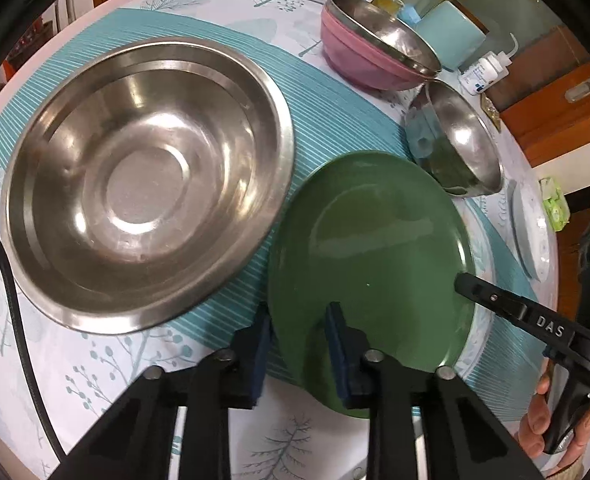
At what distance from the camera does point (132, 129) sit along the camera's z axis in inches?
4.25

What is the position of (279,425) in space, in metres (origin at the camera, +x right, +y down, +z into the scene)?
(-0.009, 0.107, 0.110)

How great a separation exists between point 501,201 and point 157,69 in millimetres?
396

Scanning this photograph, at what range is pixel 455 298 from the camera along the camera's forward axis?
0.158 meters

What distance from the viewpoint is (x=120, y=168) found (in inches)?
4.29

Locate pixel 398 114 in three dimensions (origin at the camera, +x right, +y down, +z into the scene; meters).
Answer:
(0.098, -0.121, 0.195)

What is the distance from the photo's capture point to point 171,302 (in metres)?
0.069

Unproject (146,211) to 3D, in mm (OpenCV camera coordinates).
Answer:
(-79, -16, 112)

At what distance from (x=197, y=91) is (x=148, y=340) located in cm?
13.2

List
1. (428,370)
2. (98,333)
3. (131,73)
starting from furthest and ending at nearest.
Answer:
1. (428,370)
2. (131,73)
3. (98,333)

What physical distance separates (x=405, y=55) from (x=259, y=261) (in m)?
0.172

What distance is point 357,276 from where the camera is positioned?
0.138 metres

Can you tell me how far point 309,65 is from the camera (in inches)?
6.86

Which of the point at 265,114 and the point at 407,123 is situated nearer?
the point at 265,114

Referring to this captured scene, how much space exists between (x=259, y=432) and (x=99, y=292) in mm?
112

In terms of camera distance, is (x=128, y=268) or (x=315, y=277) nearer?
(x=128, y=268)

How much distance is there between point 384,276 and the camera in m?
0.144

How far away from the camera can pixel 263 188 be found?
0.086m

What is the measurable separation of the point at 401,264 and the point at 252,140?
0.119 meters

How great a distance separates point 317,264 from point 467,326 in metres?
0.140

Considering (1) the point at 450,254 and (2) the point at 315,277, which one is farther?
(1) the point at 450,254

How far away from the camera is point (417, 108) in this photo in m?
0.145

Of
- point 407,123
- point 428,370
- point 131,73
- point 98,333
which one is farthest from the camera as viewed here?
point 407,123
